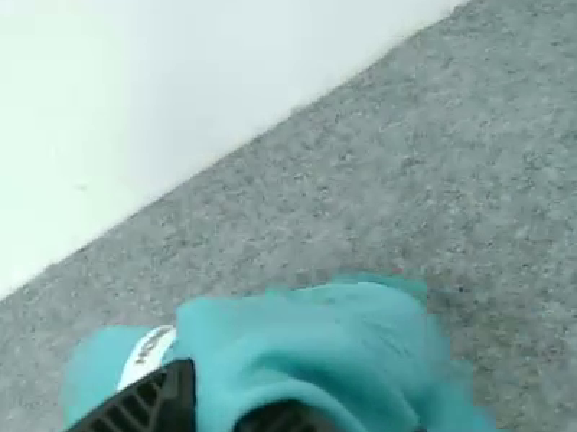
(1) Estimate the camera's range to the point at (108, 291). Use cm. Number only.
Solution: 42.9
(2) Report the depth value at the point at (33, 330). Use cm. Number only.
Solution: 42.5
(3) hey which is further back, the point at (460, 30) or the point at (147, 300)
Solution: point at (460, 30)
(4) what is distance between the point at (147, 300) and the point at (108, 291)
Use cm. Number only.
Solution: 3.2
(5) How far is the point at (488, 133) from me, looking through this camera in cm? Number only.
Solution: 43.3
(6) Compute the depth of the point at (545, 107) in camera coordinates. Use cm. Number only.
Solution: 43.5
